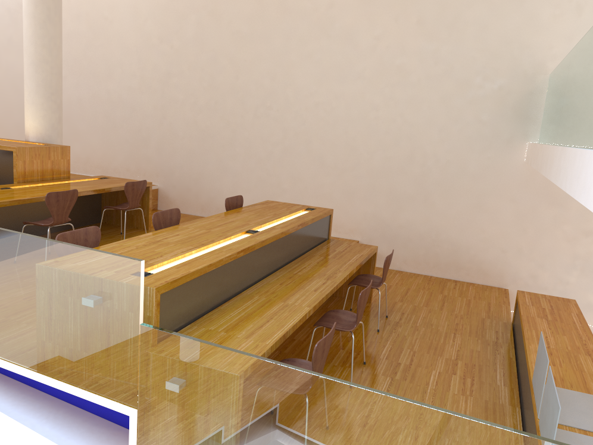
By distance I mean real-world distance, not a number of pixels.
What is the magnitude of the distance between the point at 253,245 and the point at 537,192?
4007mm

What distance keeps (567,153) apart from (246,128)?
5068 millimetres

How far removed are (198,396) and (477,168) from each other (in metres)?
4.93

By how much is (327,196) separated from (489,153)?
82.1 inches

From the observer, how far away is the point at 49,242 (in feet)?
9.01

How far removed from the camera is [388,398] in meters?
2.07

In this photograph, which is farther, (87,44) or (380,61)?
(87,44)

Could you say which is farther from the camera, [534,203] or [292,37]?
[292,37]

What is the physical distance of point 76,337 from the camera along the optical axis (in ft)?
9.05

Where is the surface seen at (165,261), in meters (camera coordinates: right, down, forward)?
(-0.78, 0.23, 3.13)

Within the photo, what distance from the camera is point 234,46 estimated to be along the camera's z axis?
7.22 metres

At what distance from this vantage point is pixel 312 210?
5383 mm

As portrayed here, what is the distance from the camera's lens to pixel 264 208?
5254 mm

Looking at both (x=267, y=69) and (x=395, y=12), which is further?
(x=267, y=69)

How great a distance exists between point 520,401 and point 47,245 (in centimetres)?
327

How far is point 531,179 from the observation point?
618cm

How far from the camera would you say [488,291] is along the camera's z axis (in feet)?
20.6

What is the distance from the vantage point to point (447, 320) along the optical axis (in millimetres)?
5168

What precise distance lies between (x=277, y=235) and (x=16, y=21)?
6920mm

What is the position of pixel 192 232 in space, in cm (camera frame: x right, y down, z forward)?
(-78, 8, 394)

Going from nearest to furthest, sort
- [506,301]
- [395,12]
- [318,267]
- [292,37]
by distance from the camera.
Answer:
[318,267] < [506,301] < [395,12] < [292,37]

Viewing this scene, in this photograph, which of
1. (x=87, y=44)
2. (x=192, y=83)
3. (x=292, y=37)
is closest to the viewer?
(x=292, y=37)

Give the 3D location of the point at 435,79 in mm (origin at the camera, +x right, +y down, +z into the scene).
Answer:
(1679, -1726, 6385)
